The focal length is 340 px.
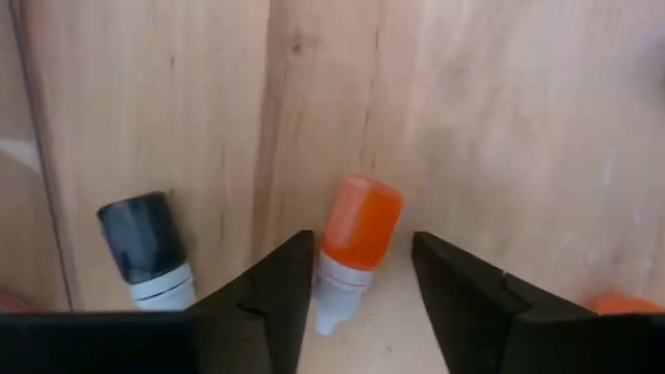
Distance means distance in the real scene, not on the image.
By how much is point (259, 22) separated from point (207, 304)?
8.2 cm

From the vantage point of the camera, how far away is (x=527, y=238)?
10.7 cm

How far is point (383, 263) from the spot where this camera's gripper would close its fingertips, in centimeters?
0.8

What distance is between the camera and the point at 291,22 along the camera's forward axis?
0.101m

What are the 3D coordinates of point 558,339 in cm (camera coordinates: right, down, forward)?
(3.1, 2.1, 4.7)

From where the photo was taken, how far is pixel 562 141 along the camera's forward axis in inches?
4.05

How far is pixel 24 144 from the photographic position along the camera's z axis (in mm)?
108

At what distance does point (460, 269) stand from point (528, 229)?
46 mm

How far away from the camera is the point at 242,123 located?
4.12 inches

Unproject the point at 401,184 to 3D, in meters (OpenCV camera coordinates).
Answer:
(0.021, -0.002, 0.106)

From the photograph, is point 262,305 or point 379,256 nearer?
point 262,305

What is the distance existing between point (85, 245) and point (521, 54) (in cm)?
15.0

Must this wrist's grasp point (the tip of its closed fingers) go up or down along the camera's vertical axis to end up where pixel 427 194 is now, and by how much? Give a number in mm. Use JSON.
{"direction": "up", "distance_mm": 18}

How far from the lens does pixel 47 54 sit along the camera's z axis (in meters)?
0.104

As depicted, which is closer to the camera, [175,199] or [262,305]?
[262,305]

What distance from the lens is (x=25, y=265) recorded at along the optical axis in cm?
11.1

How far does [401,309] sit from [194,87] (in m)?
0.097

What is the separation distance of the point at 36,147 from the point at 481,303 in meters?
0.137

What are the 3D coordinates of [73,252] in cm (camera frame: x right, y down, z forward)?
(-8.6, 2.1, 11.0)

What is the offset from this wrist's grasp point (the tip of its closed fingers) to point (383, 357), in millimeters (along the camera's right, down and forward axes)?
(7, 39, 5)

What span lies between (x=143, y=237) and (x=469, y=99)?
106mm

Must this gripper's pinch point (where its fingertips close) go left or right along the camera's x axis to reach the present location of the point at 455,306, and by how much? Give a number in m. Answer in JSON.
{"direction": "right", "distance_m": 0.018}

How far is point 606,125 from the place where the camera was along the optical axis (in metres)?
0.103

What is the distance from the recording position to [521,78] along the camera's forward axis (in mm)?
101
